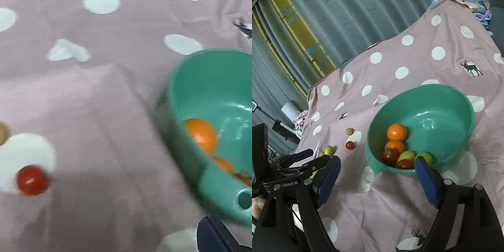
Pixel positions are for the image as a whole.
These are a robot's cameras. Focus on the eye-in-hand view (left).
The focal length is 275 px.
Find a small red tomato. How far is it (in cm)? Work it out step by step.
Position in the image: (32, 180)
Edges: (19, 170), (43, 193)
Size in the image = √((43 − 19)² + (193 − 170)²) = 33 px
True size ≈ 2.8 cm
Distance from the camera = focal length × true size / size in the image = 275 × 2.8 / 33 = 23.3 cm
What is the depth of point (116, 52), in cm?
39.6
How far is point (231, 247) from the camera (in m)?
0.084
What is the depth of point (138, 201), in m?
0.222
